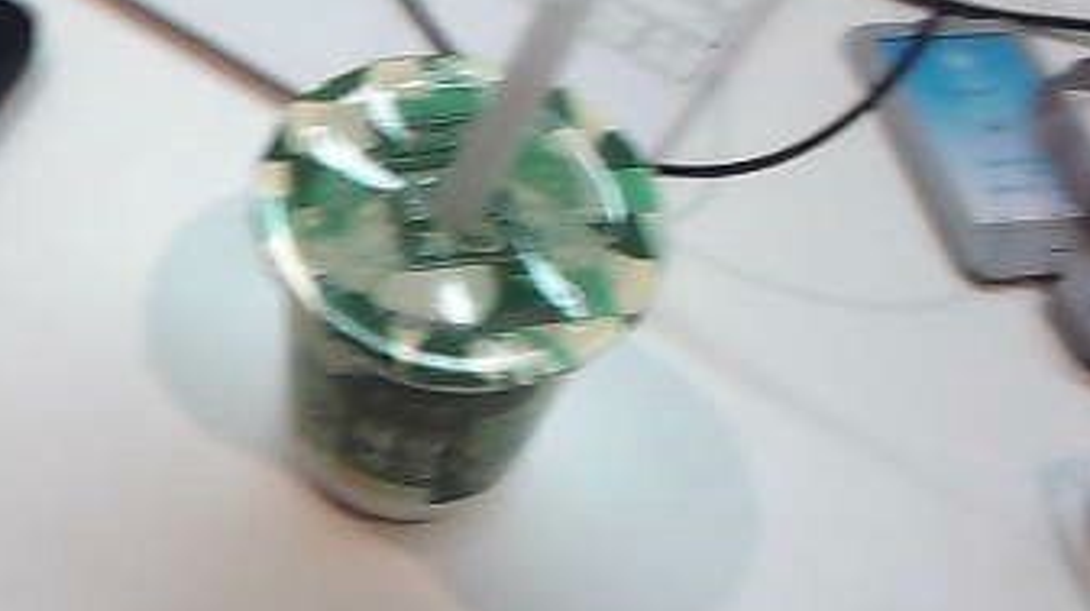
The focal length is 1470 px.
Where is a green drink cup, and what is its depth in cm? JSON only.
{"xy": [438, 334], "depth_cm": 29.5}
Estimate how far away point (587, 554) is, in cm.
37.0
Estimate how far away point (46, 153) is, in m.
0.440
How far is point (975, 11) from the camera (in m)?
0.523
